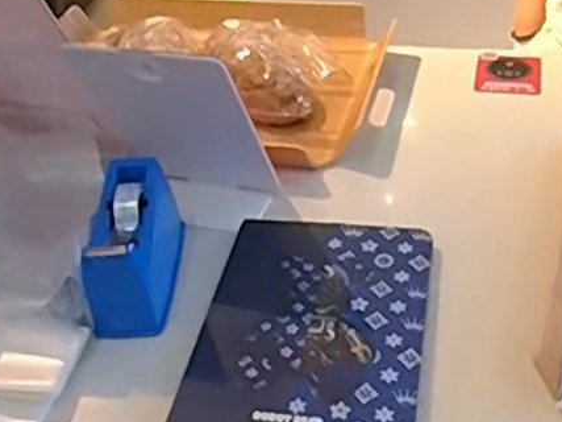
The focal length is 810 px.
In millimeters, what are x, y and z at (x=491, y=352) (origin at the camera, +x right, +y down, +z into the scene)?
(157, 105, 595)

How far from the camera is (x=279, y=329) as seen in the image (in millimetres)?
630

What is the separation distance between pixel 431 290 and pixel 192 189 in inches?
10.63

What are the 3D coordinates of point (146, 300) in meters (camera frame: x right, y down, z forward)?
(-0.106, 0.070, 0.646)

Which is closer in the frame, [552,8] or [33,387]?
[33,387]

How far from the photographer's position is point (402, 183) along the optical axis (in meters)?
0.79

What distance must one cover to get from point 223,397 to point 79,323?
0.462 ft

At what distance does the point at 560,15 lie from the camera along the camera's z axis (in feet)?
3.37

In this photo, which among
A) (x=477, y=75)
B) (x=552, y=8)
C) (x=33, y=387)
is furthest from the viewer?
(x=552, y=8)

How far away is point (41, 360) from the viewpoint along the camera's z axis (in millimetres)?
611

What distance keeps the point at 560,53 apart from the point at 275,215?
0.45 m

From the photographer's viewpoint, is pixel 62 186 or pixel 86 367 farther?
pixel 62 186

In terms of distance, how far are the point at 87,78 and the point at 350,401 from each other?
13.87 inches

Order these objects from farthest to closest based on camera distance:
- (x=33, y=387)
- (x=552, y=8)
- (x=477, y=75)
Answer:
(x=552, y=8) → (x=477, y=75) → (x=33, y=387)

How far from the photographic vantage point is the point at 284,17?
1013 millimetres

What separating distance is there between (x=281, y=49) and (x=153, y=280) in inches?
14.46

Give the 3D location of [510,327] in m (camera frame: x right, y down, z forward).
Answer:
(0.176, 0.089, 0.613)

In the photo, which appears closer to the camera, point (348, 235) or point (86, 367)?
point (86, 367)

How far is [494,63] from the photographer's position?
0.95m

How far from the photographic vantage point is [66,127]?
80.5cm

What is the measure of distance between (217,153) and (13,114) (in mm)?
199

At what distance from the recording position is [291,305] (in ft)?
2.13

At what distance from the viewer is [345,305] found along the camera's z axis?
646mm
